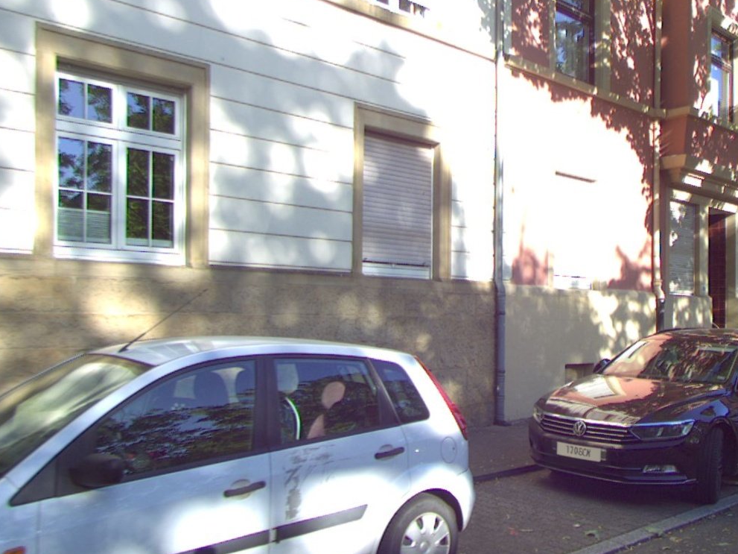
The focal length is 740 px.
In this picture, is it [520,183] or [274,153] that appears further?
[520,183]

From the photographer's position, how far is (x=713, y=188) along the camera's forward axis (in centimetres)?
1402

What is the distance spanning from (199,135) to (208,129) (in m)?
0.11

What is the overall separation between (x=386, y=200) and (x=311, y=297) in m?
1.77

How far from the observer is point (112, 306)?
274 inches

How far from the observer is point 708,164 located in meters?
12.9

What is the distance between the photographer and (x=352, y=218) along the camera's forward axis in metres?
8.75

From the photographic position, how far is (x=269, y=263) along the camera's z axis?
807cm

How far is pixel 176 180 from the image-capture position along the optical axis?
304 inches

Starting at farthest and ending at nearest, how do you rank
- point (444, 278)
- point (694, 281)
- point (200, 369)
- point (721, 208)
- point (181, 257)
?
point (721, 208)
point (694, 281)
point (444, 278)
point (181, 257)
point (200, 369)

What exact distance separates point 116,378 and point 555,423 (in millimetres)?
4520

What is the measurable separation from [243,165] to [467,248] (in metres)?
3.38

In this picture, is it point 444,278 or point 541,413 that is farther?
point 444,278

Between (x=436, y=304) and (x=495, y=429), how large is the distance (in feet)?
5.60

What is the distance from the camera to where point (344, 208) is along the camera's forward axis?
28.5 ft

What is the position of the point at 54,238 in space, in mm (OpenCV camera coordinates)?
(-2826, -331, 6993)

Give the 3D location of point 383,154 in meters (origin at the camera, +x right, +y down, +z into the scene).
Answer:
(0.19, -1.46, 9.30)

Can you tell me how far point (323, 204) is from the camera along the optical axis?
336 inches

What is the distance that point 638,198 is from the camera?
1250 centimetres

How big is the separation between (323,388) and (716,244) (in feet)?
43.8

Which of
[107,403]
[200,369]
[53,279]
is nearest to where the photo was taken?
[107,403]

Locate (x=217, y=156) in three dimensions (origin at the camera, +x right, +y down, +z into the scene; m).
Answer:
(-1.52, -1.17, 7.73)

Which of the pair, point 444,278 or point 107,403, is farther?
point 444,278
